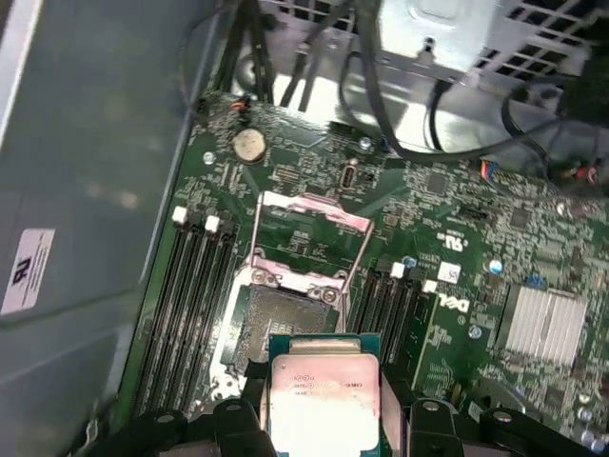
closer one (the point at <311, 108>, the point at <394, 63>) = the point at <394, 63>
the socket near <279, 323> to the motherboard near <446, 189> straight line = 13.9 centimetres
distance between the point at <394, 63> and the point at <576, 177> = 15.6 centimetres
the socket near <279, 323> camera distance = 24.1 centimetres
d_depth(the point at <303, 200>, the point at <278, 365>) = 9.5 centimetres
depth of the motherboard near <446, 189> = 24.6 centimetres
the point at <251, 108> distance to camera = 24.5 centimetres
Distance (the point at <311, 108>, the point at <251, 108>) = 4.3 centimetres
